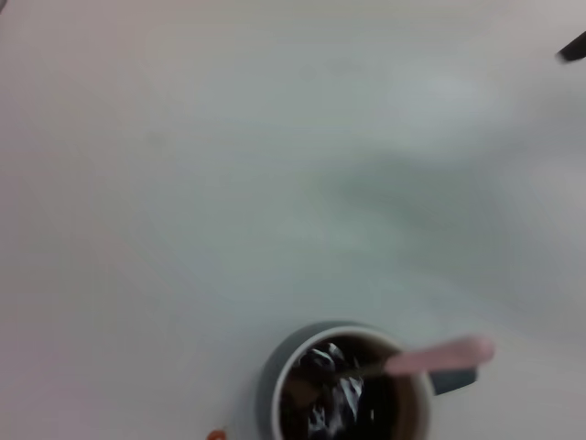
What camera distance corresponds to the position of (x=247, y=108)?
1.287ft

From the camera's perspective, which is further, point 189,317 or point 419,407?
point 189,317

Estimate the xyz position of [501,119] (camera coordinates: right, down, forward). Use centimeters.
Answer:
(15.3, -7.4, 40.2)

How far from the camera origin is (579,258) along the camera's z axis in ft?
1.248

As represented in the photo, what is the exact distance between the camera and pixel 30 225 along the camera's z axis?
1.186 feet

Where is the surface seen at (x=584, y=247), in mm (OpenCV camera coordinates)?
(202, 17, 383)

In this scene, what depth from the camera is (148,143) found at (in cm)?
38.1

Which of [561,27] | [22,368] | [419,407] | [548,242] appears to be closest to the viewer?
[419,407]

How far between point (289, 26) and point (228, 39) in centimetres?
4.6

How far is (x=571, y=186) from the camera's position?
1.289 ft

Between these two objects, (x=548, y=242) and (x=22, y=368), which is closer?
(x=22, y=368)

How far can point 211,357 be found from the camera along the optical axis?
1.143ft

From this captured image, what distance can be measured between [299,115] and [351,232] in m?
0.091

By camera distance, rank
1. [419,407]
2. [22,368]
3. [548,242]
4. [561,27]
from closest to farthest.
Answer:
[419,407]
[22,368]
[548,242]
[561,27]

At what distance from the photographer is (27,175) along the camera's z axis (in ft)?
1.212

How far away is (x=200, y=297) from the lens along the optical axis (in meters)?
0.357

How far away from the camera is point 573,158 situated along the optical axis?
39.8 cm

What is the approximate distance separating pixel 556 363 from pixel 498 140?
0.155m

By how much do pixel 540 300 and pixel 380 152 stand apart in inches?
5.67

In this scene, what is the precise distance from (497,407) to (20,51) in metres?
0.395

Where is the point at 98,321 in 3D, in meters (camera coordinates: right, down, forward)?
(-0.117, 0.062, 0.349)

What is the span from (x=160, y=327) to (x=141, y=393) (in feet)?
0.132

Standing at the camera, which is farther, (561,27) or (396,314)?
(561,27)
